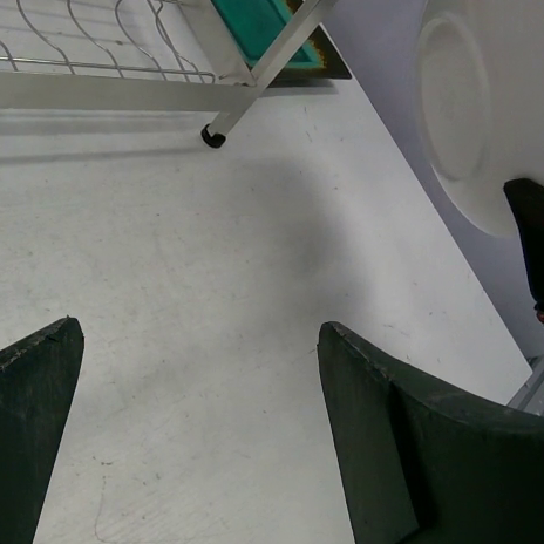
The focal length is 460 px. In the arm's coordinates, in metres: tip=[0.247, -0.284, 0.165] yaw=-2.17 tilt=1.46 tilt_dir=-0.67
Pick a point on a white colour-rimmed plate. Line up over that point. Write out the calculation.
White colour-rimmed plate: at (497, 66)
Spot straight below the gripper: (57, 425)
Gap right in the picture ≈ 0.143 m
Gap up in the picture ≈ 0.168 m
Picture right, in the arm's axes = (cos(yaw), sin(yaw)) = (cos(-2.17), sin(-2.17)) = (-0.564, -0.826)
Picture up, in the arm's axes = (-sin(yaw), cos(yaw)) = (0.826, -0.564)
Move = gap right × picture right + gap up × picture up = 0.143 × (-0.564, -0.826) + 0.168 × (0.826, -0.564) = (0.058, -0.213) m
Goal = tip + move = (0.247, -0.284) + (0.058, -0.213) = (0.305, -0.497) m
Length of the move = √(0.058² + (-0.213)²) = 0.221 m
Lined up before moving (within 0.02 m)? 0.221 ≥ 0.02, so no
